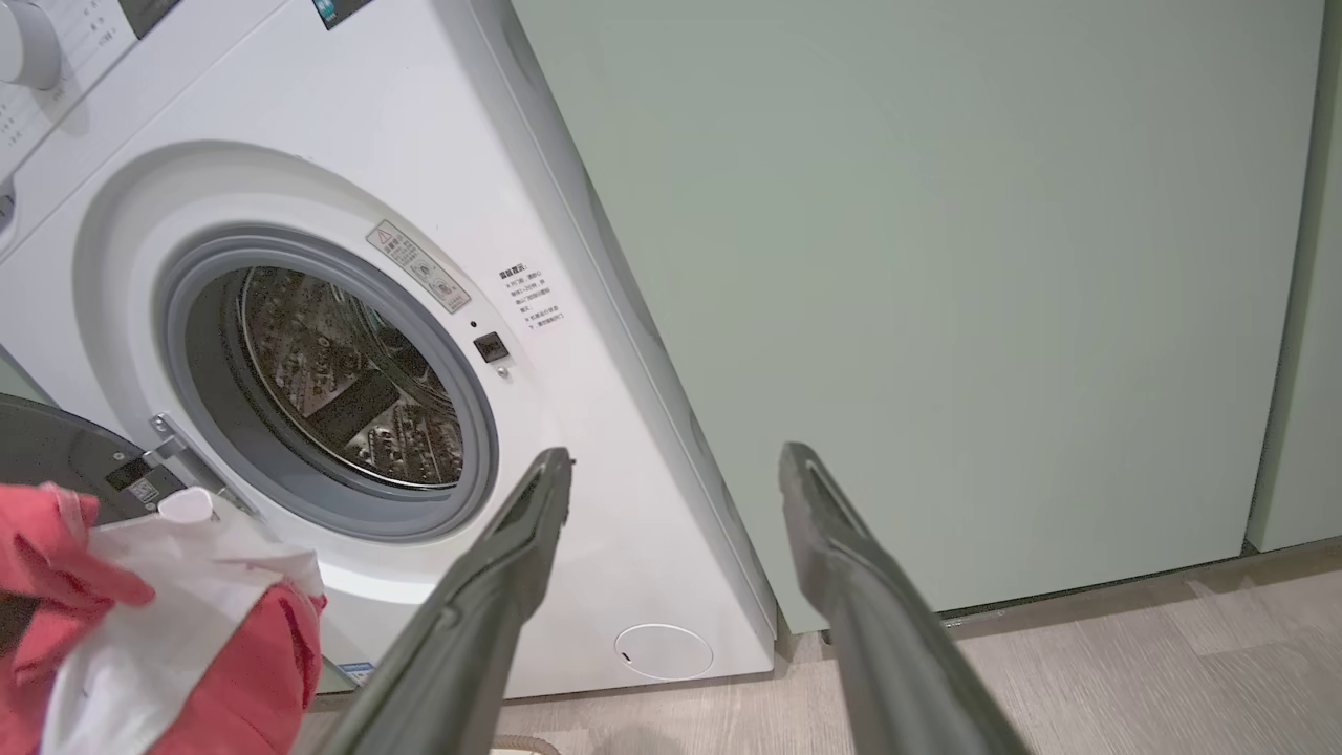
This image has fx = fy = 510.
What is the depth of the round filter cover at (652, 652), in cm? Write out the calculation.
Physical size ≈ 11.0 cm
Opposite edges: (617, 652), (712, 652)
Size in pixels = 712 - 617 = 95 px
Distance from the camera = focal length * physical size / size in pixels = 510 * 11.0 / 95 = 59.1 cm
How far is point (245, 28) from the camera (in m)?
0.305
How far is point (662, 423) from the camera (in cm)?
42.3
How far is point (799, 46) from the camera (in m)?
0.285
